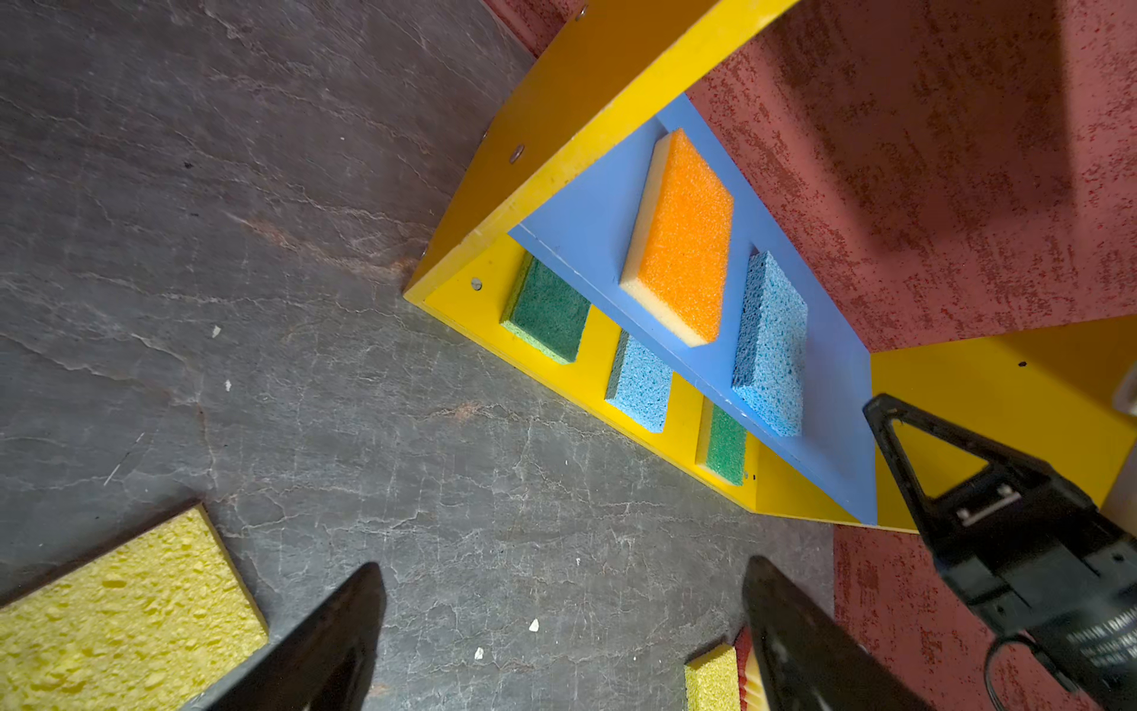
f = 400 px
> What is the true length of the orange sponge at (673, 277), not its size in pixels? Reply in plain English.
At its longest, the orange sponge at (673, 277) measures roughly 0.121 metres.
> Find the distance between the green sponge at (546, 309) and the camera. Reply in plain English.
In this image, the depth of the green sponge at (546, 309) is roughly 0.339 metres.
